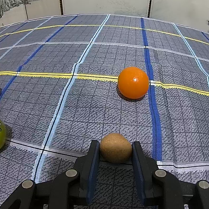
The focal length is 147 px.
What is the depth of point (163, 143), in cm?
13.1
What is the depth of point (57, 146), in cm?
12.7
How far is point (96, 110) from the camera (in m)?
0.155
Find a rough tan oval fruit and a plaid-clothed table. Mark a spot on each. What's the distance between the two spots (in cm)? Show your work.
Rough tan oval fruit: pixel (115, 147), depth ≈ 10.7 cm
Plaid-clothed table: pixel (187, 127), depth ≈ 14.2 cm
Offset in the image plane ≈ 7.9 cm
Depth offset = 14.2 - 10.7 = 3.5 cm
Distance = √(offset in the image plane² + depth offset²) = √(7.9² + 3.5²) = 8.6 cm
